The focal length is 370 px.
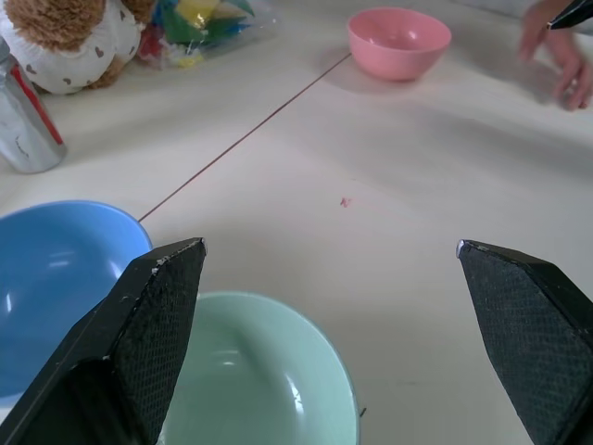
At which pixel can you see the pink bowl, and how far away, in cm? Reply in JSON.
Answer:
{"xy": [399, 41], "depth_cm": 46.5}

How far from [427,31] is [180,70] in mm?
302

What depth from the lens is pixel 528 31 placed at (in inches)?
16.41

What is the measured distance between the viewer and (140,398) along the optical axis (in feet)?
0.21

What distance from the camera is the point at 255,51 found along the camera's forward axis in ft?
1.53

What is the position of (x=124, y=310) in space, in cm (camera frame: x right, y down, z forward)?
(-3.0, 1.5, 6.3)

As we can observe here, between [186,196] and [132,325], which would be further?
[186,196]

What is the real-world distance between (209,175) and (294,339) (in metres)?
0.19

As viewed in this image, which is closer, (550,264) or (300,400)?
(550,264)

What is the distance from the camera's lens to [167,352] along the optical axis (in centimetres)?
7.4

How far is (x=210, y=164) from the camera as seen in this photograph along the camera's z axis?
33.7cm

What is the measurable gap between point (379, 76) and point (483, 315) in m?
0.40

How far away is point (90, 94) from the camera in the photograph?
1.279 ft

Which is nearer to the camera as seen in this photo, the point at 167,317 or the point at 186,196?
the point at 167,317

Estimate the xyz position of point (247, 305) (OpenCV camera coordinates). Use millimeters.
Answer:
(-25, 43, 194)

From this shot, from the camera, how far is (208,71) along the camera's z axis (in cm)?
43.2

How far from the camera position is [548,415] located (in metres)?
0.07

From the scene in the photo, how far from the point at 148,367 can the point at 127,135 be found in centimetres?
33.7
